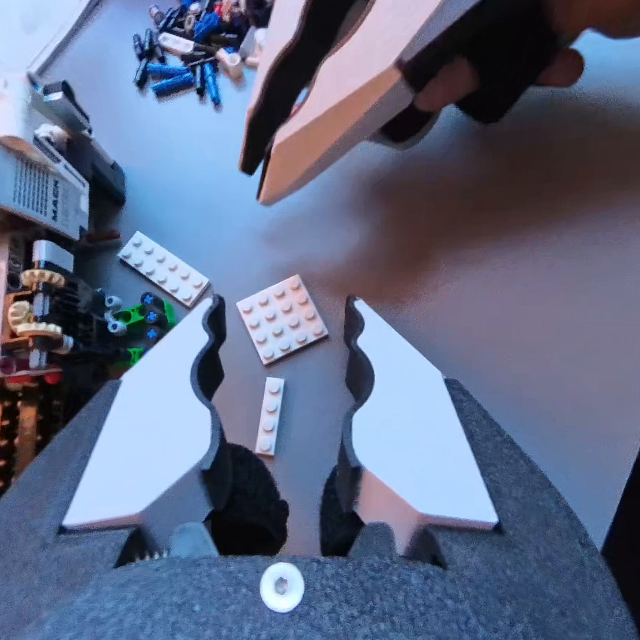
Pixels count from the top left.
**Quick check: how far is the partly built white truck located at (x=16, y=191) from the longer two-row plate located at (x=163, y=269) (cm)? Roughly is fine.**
approximately 6 cm

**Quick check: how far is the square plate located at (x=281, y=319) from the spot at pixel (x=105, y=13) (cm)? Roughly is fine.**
approximately 23 cm

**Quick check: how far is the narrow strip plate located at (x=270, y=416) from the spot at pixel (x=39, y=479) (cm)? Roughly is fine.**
approximately 9 cm

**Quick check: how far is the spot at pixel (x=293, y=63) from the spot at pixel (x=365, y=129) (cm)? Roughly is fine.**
approximately 4 cm

